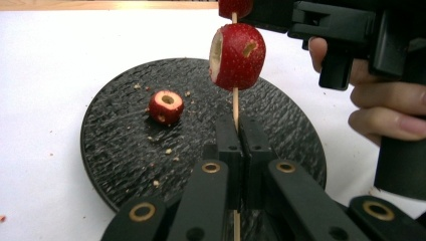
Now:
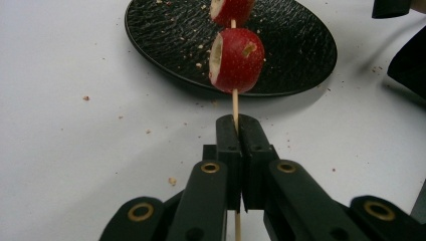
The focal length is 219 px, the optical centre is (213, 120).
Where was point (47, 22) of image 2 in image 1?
[7, 97]
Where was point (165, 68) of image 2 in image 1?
[106, 196]
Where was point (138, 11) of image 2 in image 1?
[107, 100]
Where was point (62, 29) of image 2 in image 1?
[21, 108]
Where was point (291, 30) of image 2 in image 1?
[280, 133]
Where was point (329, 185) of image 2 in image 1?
out of view
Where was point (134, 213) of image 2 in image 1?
on the gripper
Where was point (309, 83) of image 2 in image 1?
hidden
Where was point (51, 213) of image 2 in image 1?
out of view
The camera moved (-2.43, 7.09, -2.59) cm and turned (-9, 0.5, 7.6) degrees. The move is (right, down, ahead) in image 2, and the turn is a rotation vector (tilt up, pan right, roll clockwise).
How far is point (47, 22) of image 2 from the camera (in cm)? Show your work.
In image 1: (7, 97)
Lens distortion: small
With the camera's turn undone = (7, 97) rotated by (9, -0.5, -7.6) degrees = (-4, 90)
Shift in y = 90 - 22 = 68 px
Pixels from centre = 90 - 120 = -30 px
Depth = (focal length × move down - pixels from centre × move ahead) / shift = (219 × 7.09 - (-30) × (-2.59)) / 68 = (1552.71 - 77.7) / 68 = 1475.01 / 68 = 21.7 cm
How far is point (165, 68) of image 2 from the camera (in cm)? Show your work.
In image 1: (106, 196)
Lens distortion: small
With the camera's turn undone = (106, 196) rotated by (9, -0.5, -7.6) degrees = (117, 172)
Shift in y = 172 - 68 = 104 px
Pixels from centre = 172 - 120 = 52 px
Depth = (focal length × move down - pixels from centre × move ahead) / shift = (219 × 7.09 - 52 × (-2.59)) / 104 = (1552.71 - (-134.68)) / 104 = 1687.39 / 104 = 16.2 cm
